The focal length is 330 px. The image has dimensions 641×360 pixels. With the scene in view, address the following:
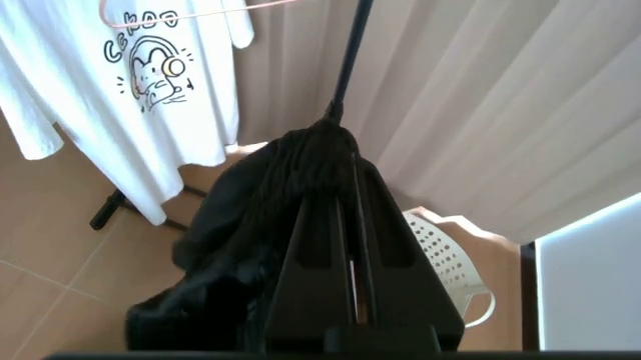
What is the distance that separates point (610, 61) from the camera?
2.492 ft

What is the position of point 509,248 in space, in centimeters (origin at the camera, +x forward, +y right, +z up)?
(150.5, 88.1, -30.8)

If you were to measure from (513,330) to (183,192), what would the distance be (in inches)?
57.56

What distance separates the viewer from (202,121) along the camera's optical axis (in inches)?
35.47

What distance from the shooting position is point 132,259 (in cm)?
120.2

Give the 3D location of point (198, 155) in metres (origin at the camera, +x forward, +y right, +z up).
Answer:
(1.021, -0.377, 0.084)

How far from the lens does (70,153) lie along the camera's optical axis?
1.367m

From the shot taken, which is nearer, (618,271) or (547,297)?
(618,271)

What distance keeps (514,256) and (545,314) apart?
0.312 metres

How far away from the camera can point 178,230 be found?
4.204 ft

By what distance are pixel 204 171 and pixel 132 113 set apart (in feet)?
2.310

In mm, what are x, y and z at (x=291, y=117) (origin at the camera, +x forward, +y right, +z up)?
(1238, -103, 245)

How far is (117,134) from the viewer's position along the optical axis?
74.3cm

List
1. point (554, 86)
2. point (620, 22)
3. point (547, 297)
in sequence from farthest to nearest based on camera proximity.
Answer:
point (547, 297) → point (554, 86) → point (620, 22)

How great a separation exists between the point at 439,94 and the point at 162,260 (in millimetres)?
1125

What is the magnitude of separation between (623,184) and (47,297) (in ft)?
6.267

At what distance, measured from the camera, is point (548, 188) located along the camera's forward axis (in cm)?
113.1

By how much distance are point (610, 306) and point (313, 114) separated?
3.748 ft

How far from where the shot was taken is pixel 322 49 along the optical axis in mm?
1002

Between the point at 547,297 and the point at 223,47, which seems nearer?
the point at 223,47

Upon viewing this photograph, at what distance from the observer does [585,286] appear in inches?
43.52

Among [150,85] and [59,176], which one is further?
[59,176]

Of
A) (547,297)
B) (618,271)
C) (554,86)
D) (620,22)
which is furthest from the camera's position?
(547,297)
